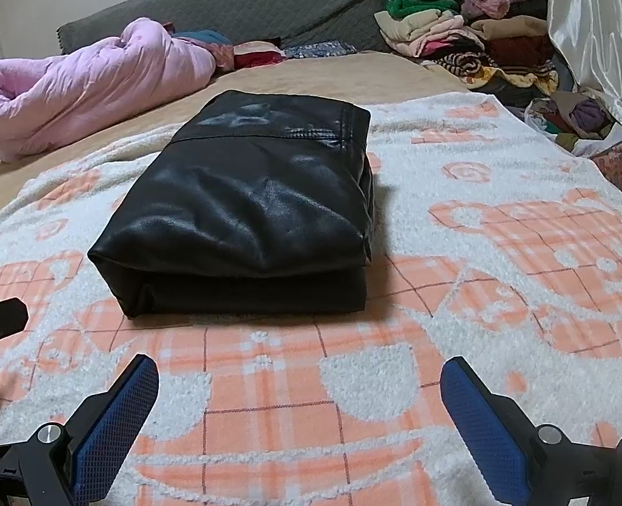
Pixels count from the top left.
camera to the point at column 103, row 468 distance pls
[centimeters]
6 centimeters
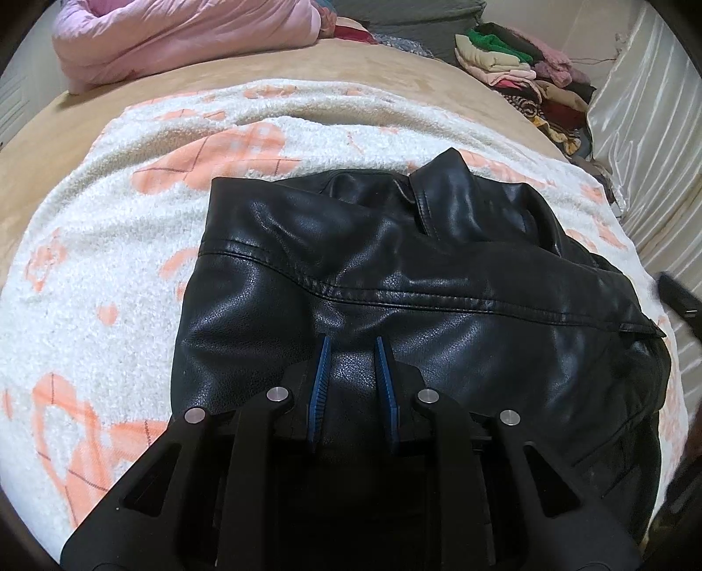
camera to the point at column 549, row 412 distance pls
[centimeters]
12 centimeters
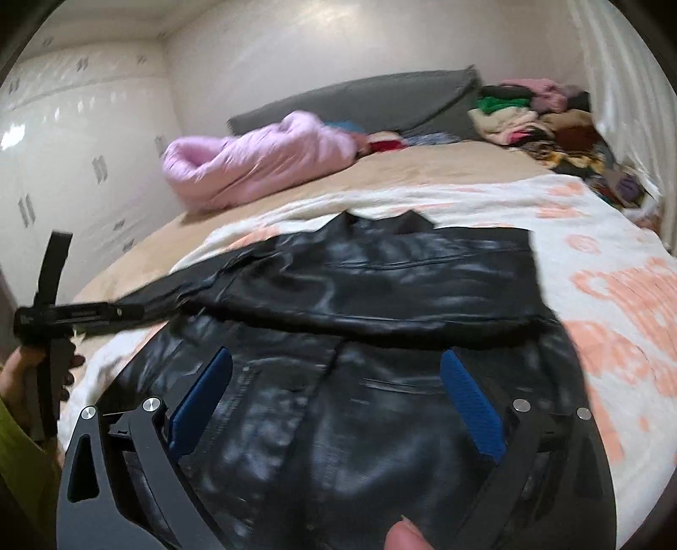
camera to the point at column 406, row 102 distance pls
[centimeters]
158 centimeters
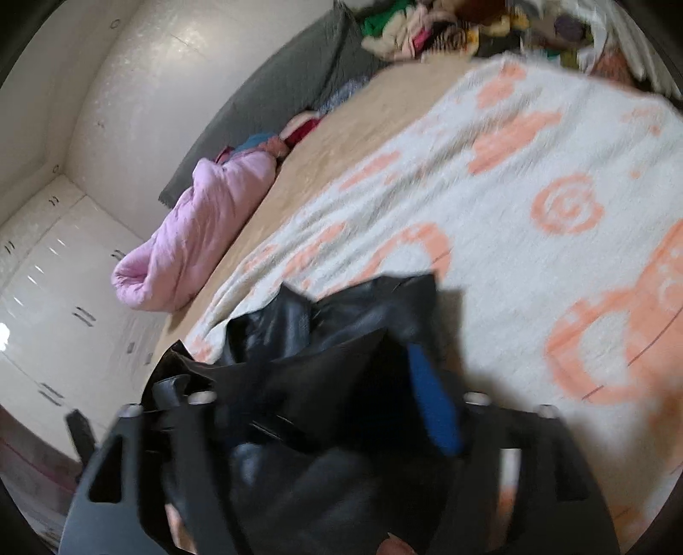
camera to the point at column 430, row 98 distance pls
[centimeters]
45 centimeters
